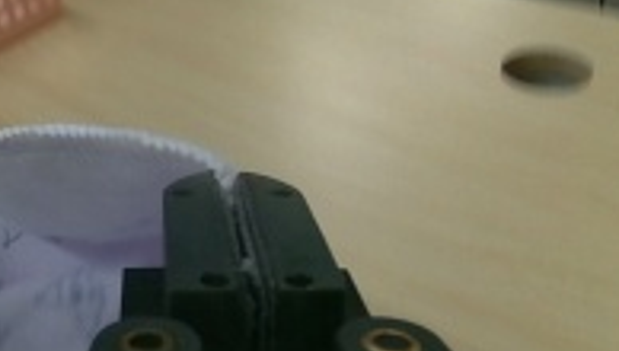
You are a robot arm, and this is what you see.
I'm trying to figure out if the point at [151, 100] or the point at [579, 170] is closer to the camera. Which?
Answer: The point at [579, 170].
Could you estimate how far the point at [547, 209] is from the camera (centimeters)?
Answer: 35.7 cm.
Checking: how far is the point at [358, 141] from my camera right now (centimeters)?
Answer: 40.6 cm.
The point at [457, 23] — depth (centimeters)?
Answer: 50.4 cm.
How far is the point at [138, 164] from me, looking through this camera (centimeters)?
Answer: 14.1 cm.
